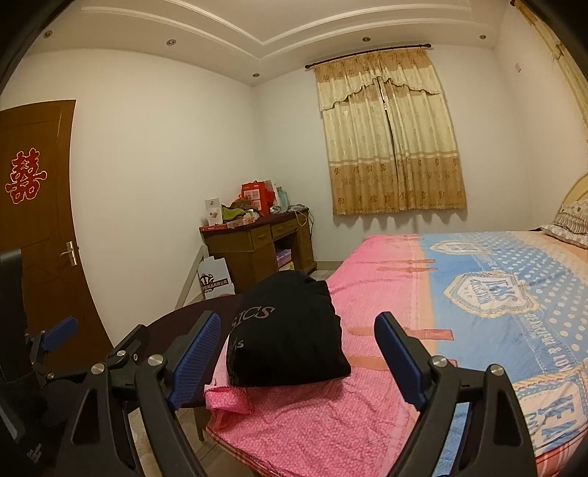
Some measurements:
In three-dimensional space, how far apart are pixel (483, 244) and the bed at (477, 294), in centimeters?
Approximately 63.6 cm.
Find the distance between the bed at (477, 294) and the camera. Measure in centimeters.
Approximately 53.3 cm.
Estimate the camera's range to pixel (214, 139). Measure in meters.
Approximately 1.884 m.
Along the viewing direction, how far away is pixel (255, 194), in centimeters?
Approximately 218.5 cm.
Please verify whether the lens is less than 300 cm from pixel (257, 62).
Yes.
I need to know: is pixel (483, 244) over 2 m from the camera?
No.
